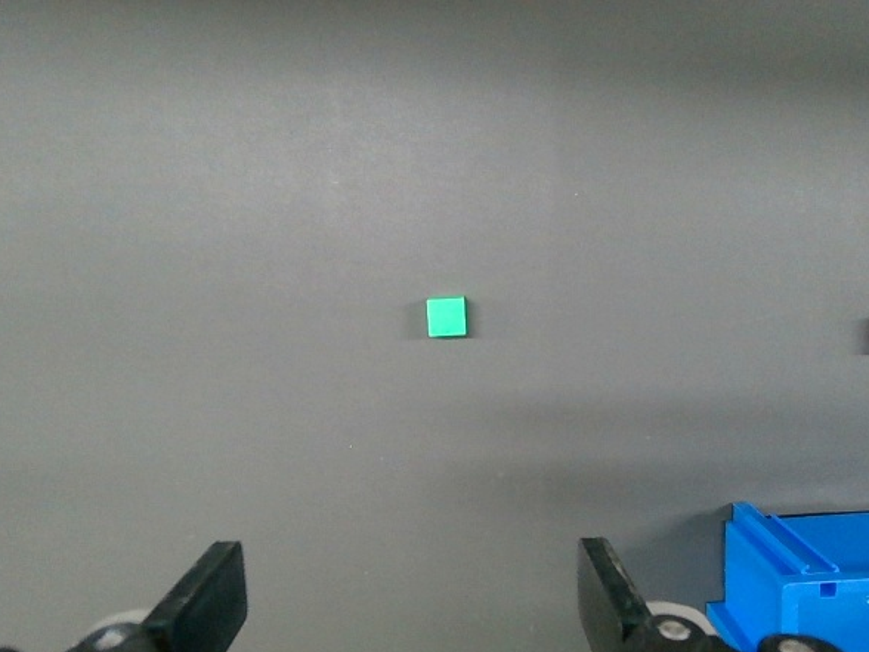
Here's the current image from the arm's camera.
Input: Sideways distance, fingertips to the green cube in millimetres?
Output: 6 millimetres to the right.
Input: Please tell me the depth of the green cube as seen from the camera. Use millimetres.
Output: 552 millimetres.
Input: Per the end effector's camera, does it need to go up or down to point at the green cube?
Output: Up.
